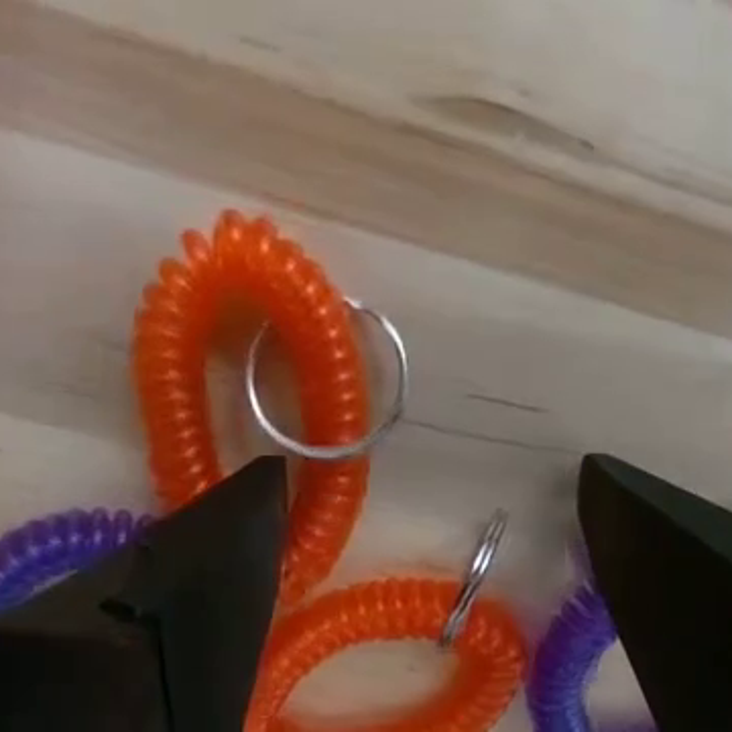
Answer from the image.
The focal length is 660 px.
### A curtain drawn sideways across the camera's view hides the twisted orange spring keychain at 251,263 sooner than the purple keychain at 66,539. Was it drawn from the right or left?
right

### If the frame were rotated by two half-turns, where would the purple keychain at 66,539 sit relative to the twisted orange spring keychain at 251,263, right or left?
left

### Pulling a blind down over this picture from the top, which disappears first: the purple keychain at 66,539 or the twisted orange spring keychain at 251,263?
the twisted orange spring keychain

